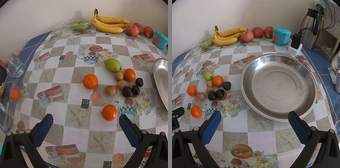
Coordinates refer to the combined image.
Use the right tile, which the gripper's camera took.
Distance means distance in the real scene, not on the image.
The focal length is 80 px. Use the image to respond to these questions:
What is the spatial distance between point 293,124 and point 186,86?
0.401 meters

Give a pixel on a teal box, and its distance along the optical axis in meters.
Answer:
[281, 36], 0.323 meters

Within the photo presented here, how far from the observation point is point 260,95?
221mm

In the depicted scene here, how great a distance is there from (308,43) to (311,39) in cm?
3.3

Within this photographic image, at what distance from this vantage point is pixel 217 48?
1.256 ft

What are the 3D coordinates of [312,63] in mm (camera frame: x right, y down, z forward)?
(268, -99, 298)

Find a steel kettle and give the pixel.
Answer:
(310, 27)

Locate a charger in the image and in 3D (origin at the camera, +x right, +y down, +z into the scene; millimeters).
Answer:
(296, 44), at (179, -180, 290)

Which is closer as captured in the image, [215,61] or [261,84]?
[261,84]

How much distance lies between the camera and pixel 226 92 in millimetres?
232

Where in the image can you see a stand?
(332,75)

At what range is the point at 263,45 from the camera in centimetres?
36.5

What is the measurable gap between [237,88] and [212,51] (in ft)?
0.982

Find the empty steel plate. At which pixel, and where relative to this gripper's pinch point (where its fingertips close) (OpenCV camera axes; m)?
(278, 86), offset (0.071, -0.036, 0.109)

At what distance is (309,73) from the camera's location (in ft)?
0.735

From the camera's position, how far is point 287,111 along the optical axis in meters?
0.191

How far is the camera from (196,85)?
0.826 feet

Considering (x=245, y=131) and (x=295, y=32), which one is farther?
(x=295, y=32)

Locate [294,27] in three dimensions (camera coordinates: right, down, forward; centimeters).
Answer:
(28.1, -42.1, 42.4)

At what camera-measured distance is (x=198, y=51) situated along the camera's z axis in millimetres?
405

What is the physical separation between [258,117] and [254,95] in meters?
0.060

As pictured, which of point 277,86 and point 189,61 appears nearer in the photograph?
point 277,86
